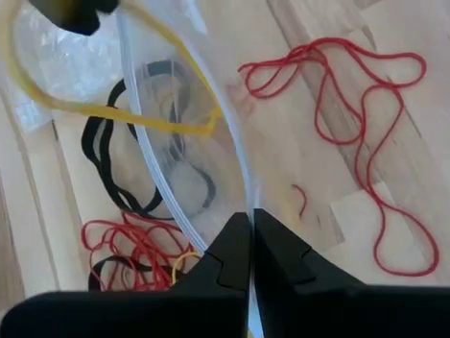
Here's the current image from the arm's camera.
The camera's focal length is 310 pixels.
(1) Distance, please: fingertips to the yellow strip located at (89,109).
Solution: 27.0 centimetres
